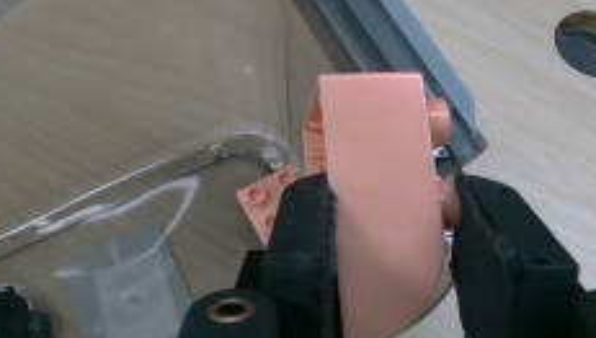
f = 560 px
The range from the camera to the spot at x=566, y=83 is 31.1 cm.
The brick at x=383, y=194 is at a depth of 9.2 cm.
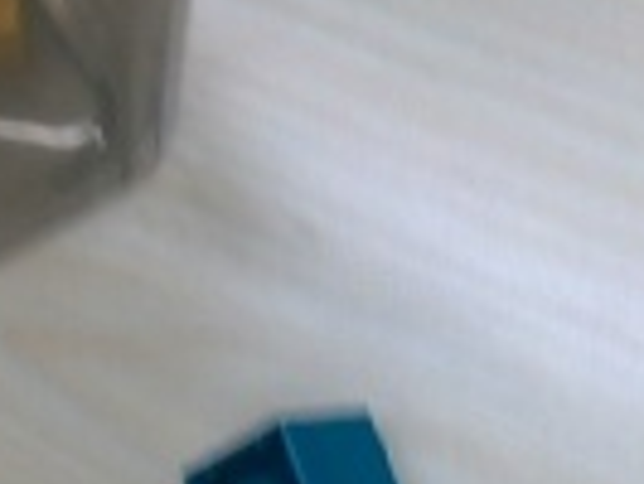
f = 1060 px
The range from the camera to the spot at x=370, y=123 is 27.1 cm.
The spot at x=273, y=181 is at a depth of 26.2 cm.
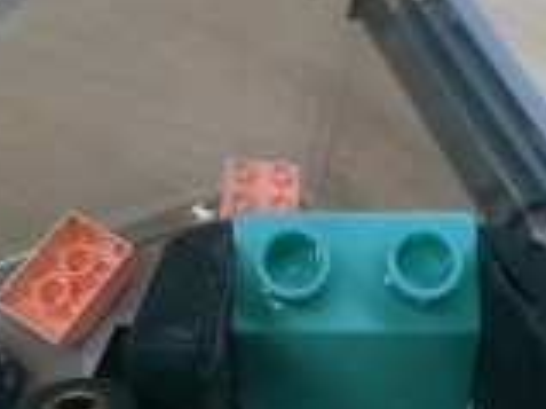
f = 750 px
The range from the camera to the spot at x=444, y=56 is 21.9 cm.
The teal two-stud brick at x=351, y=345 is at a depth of 9.2 cm.
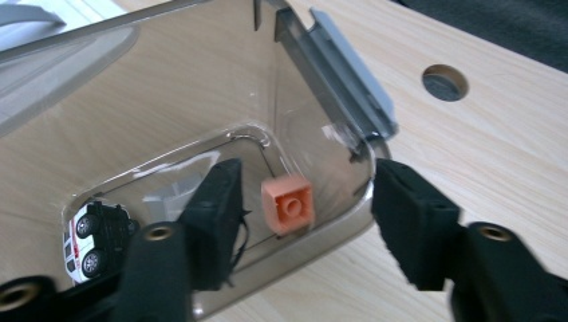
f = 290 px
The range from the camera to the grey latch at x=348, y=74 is 15.6 cm.
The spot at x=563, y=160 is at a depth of 27.4 cm.
